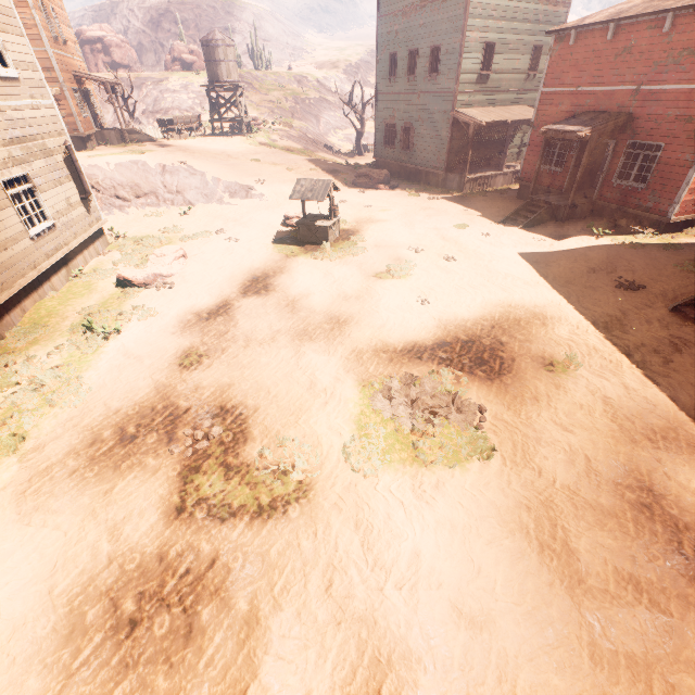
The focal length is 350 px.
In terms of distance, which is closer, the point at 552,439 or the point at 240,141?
the point at 552,439

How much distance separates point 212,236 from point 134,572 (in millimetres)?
14006

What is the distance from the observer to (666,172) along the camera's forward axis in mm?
12906

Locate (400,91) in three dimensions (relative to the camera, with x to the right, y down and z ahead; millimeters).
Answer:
(3465, -16823, 22859)

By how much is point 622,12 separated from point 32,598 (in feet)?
76.7

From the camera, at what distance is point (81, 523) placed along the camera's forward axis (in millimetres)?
5133

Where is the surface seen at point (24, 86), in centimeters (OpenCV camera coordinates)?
(-1000, -809, 1076)

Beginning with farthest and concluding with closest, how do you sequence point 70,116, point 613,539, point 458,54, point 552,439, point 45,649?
point 70,116, point 458,54, point 552,439, point 613,539, point 45,649

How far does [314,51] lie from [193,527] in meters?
82.6

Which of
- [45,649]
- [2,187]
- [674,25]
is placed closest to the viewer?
[45,649]

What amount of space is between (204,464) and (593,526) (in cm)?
604

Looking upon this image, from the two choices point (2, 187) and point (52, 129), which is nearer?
point (2, 187)

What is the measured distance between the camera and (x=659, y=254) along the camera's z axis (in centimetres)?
1198

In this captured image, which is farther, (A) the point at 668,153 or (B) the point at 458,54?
(B) the point at 458,54

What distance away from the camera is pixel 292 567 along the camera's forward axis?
4605mm

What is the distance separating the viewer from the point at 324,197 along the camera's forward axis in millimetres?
13172

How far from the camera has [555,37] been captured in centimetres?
1565

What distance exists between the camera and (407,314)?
959 centimetres

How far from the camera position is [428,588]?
173 inches

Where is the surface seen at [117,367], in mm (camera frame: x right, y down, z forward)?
(-5365, 469, 8117)

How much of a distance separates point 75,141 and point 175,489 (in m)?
26.7

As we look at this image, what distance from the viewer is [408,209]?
1848 cm

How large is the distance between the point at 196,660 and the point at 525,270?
41.4 feet
